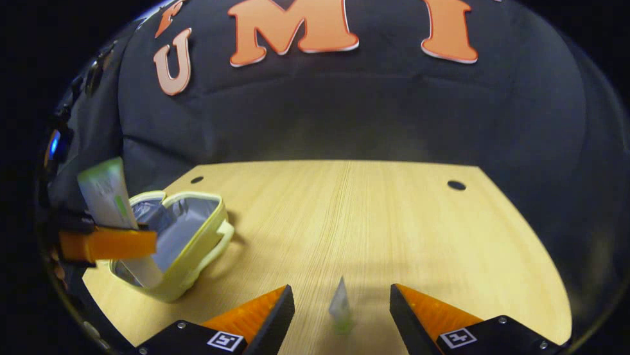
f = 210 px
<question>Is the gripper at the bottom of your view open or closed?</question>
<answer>Open</answer>
<question>What's the distance from my viewpoint to the small green tube at (341,305)? I need it in m.</question>
<answer>0.228 metres</answer>
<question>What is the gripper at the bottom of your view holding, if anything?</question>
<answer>Nothing</answer>
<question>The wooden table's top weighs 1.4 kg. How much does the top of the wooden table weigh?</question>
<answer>1.4 kg</answer>
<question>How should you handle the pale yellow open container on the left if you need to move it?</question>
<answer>Lift it gently by its handle, keeping it upright</answer>
